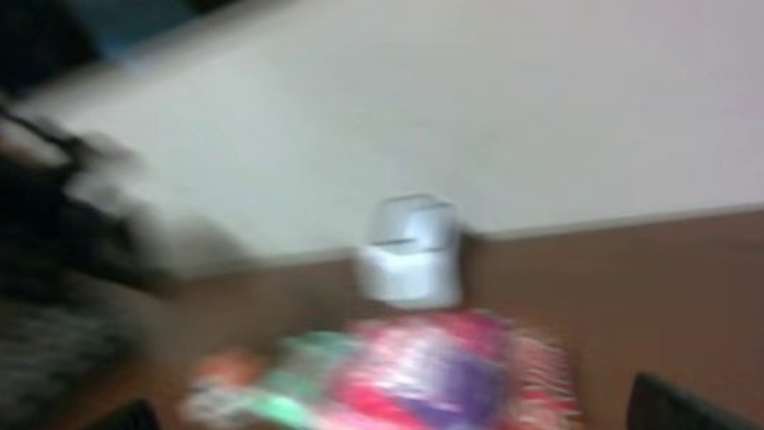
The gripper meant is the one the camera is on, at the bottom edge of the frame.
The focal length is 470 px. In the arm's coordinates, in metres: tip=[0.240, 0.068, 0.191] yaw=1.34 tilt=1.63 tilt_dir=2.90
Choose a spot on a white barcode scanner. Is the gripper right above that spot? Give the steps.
White barcode scanner: pixel (409, 250)
Where the gripper would land: below the image
Offset right in the image ≈ -0.005 m
Offset up in the image ≈ 0.405 m
Image right, in the arm's axes = (cos(yaw), sin(yaw)) = (cos(1.34), sin(1.34)) = (0.229, 0.973)
Image up, in the arm's axes = (-sin(yaw), cos(yaw)) = (-0.973, 0.229)
Move = offset right × image right + offset up × image up = -0.005 × (0.229, 0.973) + 0.405 × (-0.973, 0.229) = (-0.395, 0.088) m
New position = tip + move = (0.240, 0.068) + (-0.395, 0.088) = (-0.155, 0.156) m
Distance to move = √((-0.395)² + 0.088²) = 0.405 m
Lined up (within 0.02 m)? 0.405 ≥ 0.02, so no
